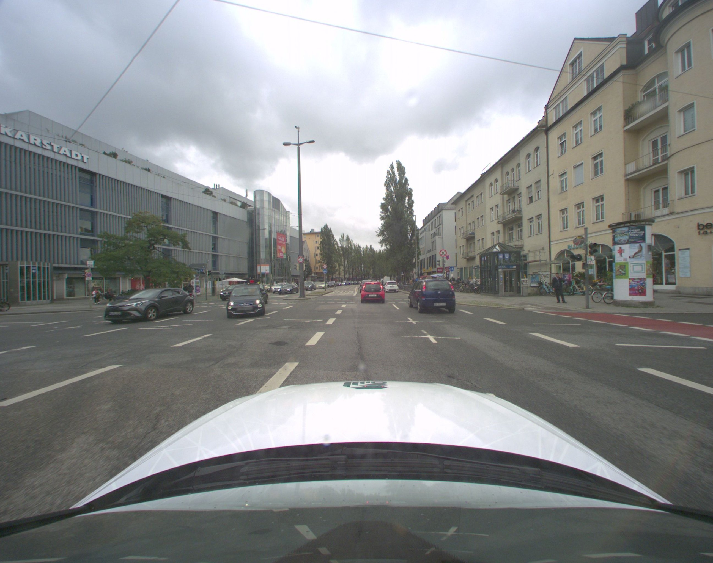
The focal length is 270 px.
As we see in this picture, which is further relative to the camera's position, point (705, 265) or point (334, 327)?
point (705, 265)

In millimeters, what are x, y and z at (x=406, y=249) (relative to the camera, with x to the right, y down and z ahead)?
(10288, -6951, 61021)

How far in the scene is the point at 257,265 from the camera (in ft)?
225

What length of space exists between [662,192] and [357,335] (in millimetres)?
26281

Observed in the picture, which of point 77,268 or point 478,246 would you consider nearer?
point 77,268

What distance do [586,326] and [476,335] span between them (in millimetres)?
3930

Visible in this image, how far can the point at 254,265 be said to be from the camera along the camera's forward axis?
240ft

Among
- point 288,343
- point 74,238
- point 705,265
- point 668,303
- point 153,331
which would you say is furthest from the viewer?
point 74,238

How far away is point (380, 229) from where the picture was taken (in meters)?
67.7

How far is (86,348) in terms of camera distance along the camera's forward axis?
6719 mm

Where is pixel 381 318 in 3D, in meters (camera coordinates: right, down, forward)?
(0.79, 1.52, 10.72)

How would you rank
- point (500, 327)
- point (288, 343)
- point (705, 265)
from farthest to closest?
point (705, 265) > point (500, 327) > point (288, 343)

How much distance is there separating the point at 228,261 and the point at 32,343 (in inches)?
2328

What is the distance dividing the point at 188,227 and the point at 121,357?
183 ft

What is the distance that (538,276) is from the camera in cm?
2023

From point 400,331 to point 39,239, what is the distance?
46.8 meters

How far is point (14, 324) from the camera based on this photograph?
43.1 feet

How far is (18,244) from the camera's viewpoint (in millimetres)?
30694

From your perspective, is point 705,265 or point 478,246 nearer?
point 705,265

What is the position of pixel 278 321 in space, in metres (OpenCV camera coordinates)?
(-3.21, 1.59, 10.31)

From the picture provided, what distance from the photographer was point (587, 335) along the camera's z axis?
23.0ft

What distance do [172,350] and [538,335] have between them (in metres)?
9.16

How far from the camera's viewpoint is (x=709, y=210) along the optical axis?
15452 millimetres
